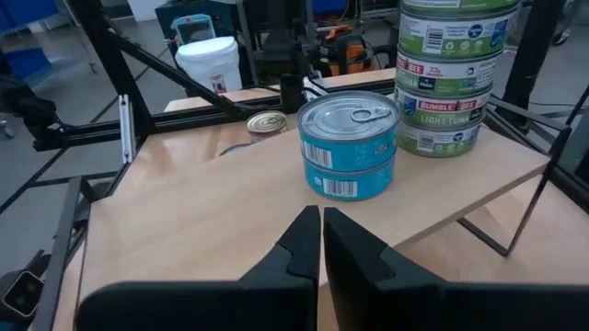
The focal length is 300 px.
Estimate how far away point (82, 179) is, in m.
0.280
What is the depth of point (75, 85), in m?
3.901
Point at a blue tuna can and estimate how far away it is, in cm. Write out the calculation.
Location: (348, 119)
Edge pixels: (299, 131), (396, 131)
Span in the image = 396 - 299 = 97 px
Physical span ~ 7.5 cm
Distance = focal length * physical span / span in the image = 300 * 7.5 / 97 = 23.2 cm
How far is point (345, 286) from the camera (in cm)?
7.7
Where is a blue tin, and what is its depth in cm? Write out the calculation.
Location: (352, 187)
Edge pixels: (307, 181), (393, 176)
Span in the image = sqrt((393 - 307)**2 + (181 - 176)**2) = 86 px
Physical span ~ 7.4 cm
Distance = focal length * physical span / span in the image = 300 * 7.4 / 86 = 25.8 cm
